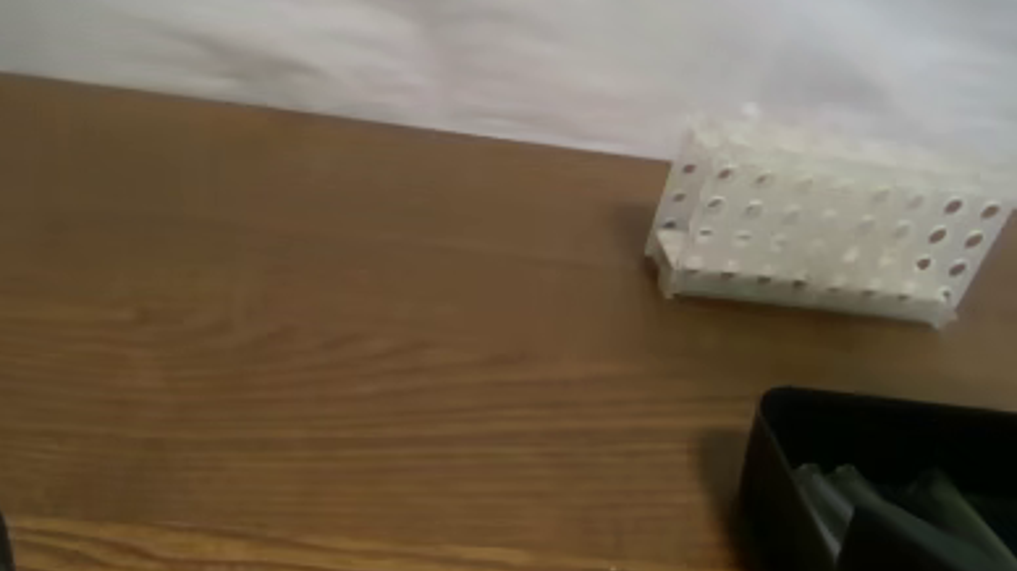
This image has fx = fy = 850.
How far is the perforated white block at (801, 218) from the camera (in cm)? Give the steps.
True size ≈ 18.7 cm
Edge pixels: (661, 202), (991, 241)
Size in pixels = √((991 − 661)² + (241 − 202)²) = 332 px
Distance from the camera = focal length × true size ÷ size in pixels = 850 × 18.7 ÷ 332 = 47.9 cm
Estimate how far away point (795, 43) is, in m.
0.606
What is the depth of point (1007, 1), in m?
0.593
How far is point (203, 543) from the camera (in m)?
0.296
